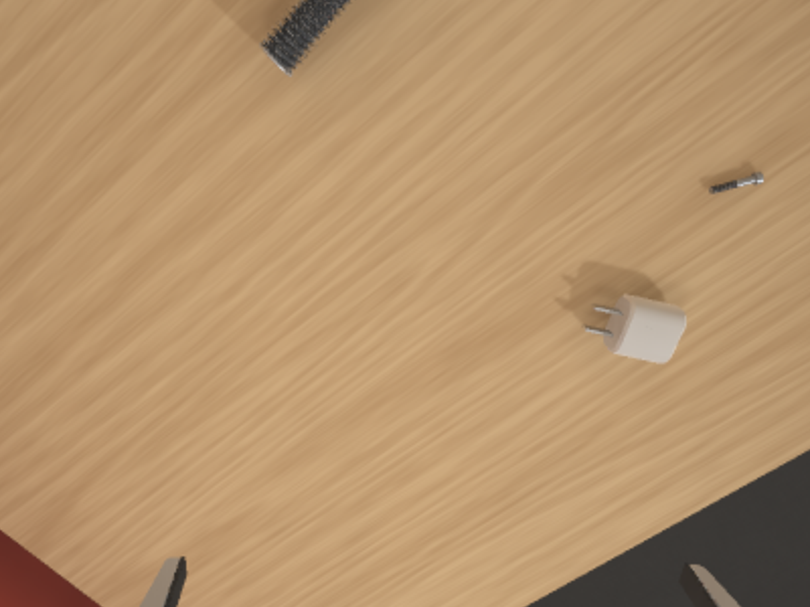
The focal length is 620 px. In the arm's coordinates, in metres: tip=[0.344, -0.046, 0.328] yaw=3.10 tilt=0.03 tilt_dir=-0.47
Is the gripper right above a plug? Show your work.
Plug: at (642, 328)
Spot straight below the gripper: (391, 251)
Error right in the picture ≈ 0.132 m
Error up in the picture ≈ -0.030 m
Picture right, in the arm's axes = (cos(yaw), sin(yaw)) = (cos(3.10), sin(3.10)) = (-0.999, 0.042)
Picture up, in the arm's axes = (-sin(yaw), cos(yaw)) = (-0.042, -0.999)
Move = error right * picture right + error up * picture up = 0.132 * (-0.999, 0.042) + (-0.030) * (-0.042, -0.999) = (-0.131, 0.036) m
New position = tip + move = (0.344, -0.046) + (-0.131, 0.036) = (0.213, -0.010) m
Distance to move = sqrt((-0.131)^2 + 0.036^2) = 0.136 m
Lined up (within 0.02 m)? 0.136 >= 0.02, so no
